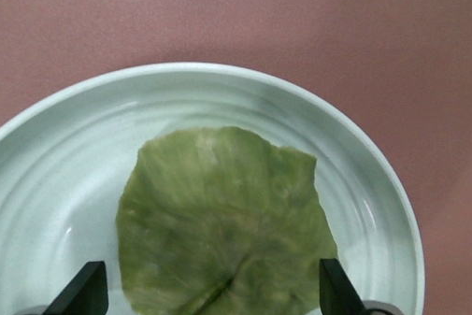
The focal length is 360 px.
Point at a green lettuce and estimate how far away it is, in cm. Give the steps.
Position in the image: (223, 233)
Opposite edges: (119, 241), (334, 241)
Apparent span = 334 - 119 = 215 px
Real span ≈ 9.1 cm
Depth = focal length * real span / apparent span = 360 * 9.1 / 215 = 15.2 cm
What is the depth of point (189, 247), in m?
0.15
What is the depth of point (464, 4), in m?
0.17
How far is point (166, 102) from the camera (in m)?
0.14
